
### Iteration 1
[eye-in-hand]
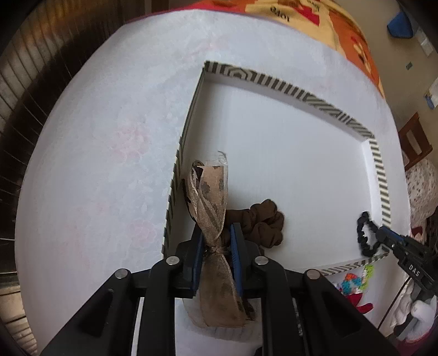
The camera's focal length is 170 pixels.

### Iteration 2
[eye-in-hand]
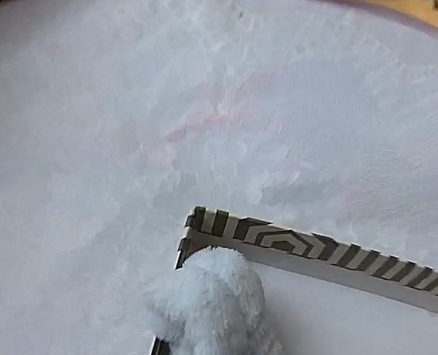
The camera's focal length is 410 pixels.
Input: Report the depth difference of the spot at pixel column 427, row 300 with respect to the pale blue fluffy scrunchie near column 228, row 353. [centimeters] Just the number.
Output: 6.8
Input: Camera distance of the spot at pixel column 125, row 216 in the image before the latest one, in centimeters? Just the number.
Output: 13.9
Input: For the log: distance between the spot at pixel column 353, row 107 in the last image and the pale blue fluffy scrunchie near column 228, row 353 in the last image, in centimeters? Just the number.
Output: 17.8
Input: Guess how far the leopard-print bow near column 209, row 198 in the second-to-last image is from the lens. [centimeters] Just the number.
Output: 11.0
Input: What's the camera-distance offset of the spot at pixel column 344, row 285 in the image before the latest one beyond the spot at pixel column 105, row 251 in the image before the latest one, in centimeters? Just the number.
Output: 2.7
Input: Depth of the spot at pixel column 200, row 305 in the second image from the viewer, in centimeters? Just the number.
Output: 12.3
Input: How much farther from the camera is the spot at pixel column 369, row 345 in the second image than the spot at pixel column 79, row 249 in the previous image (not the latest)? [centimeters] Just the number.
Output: 6.2
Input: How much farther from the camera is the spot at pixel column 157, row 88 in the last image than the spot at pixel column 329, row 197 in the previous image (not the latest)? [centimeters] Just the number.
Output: 5.6
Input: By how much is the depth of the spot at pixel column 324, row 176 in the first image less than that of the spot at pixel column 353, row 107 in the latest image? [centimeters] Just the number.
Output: 4.6
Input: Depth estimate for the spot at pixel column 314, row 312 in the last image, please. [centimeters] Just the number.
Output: 18.6
